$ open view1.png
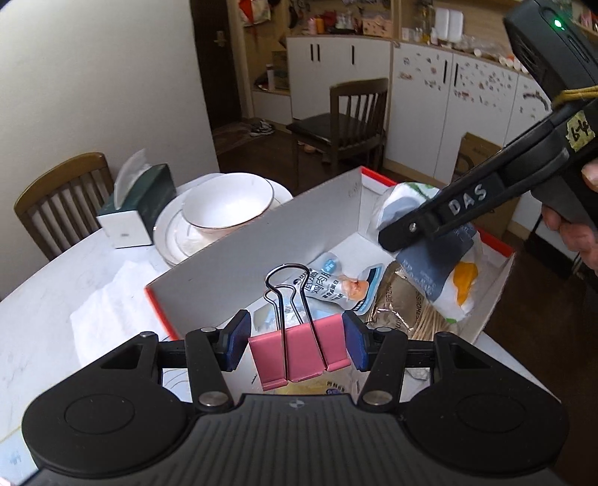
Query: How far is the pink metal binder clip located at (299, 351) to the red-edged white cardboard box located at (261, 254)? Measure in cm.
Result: approx. 16.9cm
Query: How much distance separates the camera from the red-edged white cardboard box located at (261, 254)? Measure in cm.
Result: approx. 29.0cm
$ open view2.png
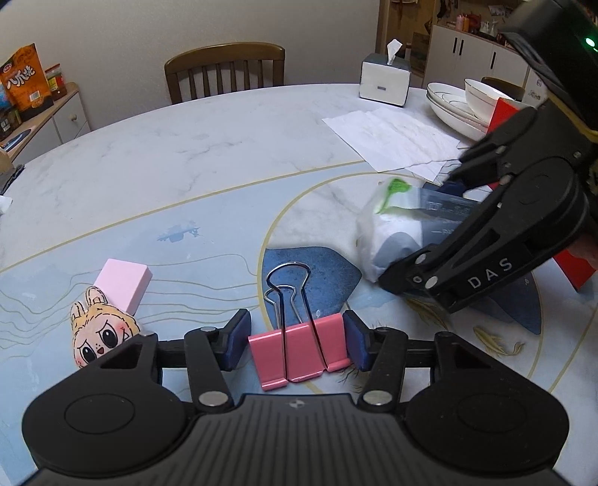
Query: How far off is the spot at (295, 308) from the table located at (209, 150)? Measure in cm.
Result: approx. 22.6cm
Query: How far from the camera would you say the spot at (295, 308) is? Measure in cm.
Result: approx. 17.5cm
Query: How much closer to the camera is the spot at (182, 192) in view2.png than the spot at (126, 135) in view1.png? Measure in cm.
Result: 64.3cm
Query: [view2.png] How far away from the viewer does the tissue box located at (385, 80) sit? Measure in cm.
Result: approx. 40.2cm
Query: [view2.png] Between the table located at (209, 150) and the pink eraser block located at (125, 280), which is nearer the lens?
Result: the pink eraser block
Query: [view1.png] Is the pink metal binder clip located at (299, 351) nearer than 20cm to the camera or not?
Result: yes
